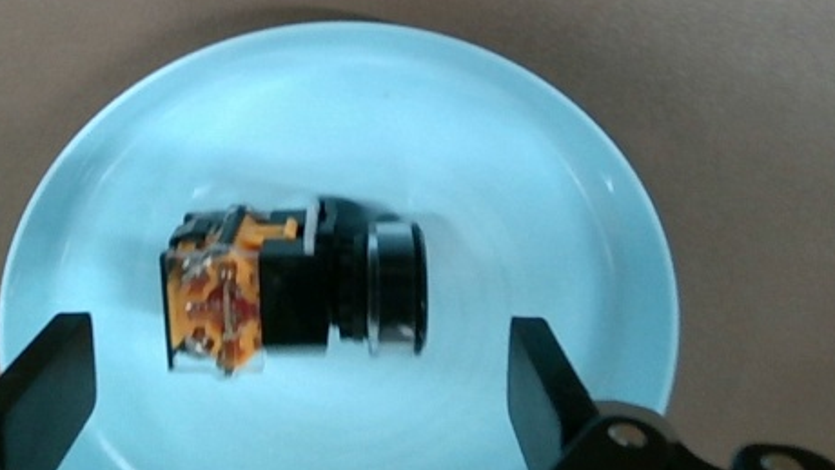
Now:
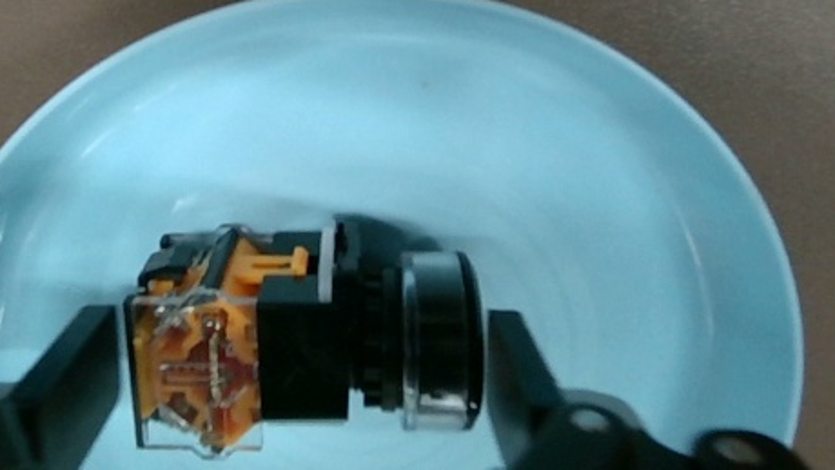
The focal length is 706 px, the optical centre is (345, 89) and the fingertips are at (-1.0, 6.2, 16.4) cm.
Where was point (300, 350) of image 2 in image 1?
[291, 293]
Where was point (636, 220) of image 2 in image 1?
[551, 199]
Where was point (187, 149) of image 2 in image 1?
[206, 147]
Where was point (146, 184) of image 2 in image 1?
[173, 172]
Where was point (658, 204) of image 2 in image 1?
[567, 187]
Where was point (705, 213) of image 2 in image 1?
[604, 195]
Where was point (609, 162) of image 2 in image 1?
[528, 154]
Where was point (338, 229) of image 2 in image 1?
[320, 206]
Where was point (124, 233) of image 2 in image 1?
[157, 210]
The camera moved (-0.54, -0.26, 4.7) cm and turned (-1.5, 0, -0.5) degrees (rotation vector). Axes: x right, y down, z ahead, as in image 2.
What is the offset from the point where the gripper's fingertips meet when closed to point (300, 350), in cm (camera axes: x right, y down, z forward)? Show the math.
Match in image 1: (291, 293)
Lens distortion: small
Without the rotation = (291, 293) rotated by (1.5, 0, 0.5) degrees = (290, 273)
Disparity in y = 273 - 350 = -77 px
Pixels from centre = 273 - 89 = 184 px
Depth = (focal length × move down - pixels from centre × move ahead) / disparity = (706 × (-0.26) - 184 × 4.7) / (-77) = (-183.56 - 864.8) / (-77) = -1048.36 / (-77) = 13.6 cm
Right of the camera = (x - centre x) × depth / focal length = (300 - 345) × 13.6 / 706 = -0.9 cm
Down from the camera = (y - centre y) × depth / focal length = (350 - 89) × 13.6 / 706 = 5.0 cm
From the fingertips = (right, down, depth) - fingertips = (-0.9, 5.0, 13.6) - (-1.0, 6.2, 16.4) = (0.1, -1.2, -2.8) cm
Between the fingers? maybe
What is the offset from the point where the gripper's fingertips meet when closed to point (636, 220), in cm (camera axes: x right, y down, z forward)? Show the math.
Match in image 1: (551, 199)
Lens distortion: small
Without the rotation = (551, 199) rotated by (1.5, 0, 0.5) degrees = (549, 182)
Disparity in x = 549 - 636 = -87 px
Pixels from centre = 549 - 345 = 204 px
Depth = (focal length × move right - pixels from centre × move ahead) / disparity = (706 × (-0.54) - 204 × 4.7) / (-87) = (-381.24 - 958.8) / (-87) = -1340.04 / (-87) = 15.4 cm
Right of the camera = (x - centre x) × depth / focal length = (636 - 345) × 15.4 / 706 = 6.3 cm
Down from the camera = (y - centre y) × depth / focal length = (220 - 89) × 15.4 / 706 = 2.9 cm
From the fingertips = (right, down, depth) - fingertips = (6.3, 2.9, 15.4) - (-1.0, 6.2, 16.4) = (7.3, -3.3, -1.0) cm
Between the fingers? no
